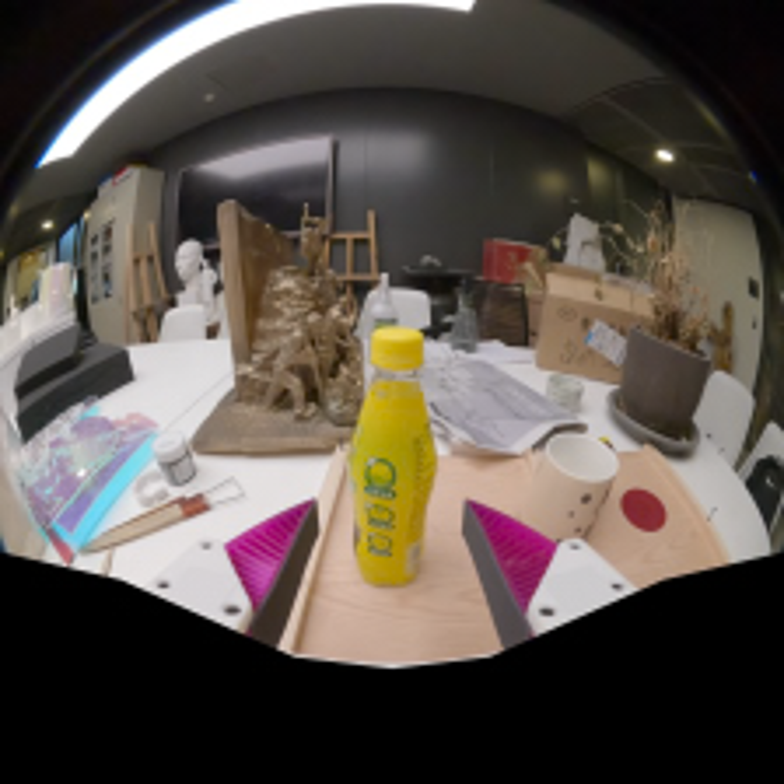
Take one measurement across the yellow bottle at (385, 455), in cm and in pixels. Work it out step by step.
True size ~ 5.5 cm
Edge pixels: (351, 455), (435, 455)
Apparent size = 435 - 351 = 84 px
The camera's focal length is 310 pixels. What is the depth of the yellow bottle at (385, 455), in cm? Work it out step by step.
Depth = focal length * true size / apparent size = 310 * 5.5 / 84 = 20.3 cm
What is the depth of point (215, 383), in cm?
66.6
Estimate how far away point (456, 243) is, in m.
2.201
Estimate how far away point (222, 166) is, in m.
1.739
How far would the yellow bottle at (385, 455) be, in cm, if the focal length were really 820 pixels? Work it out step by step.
Depth = focal length * true size / apparent size = 820 * 5.5 / 84 = 53.7 cm
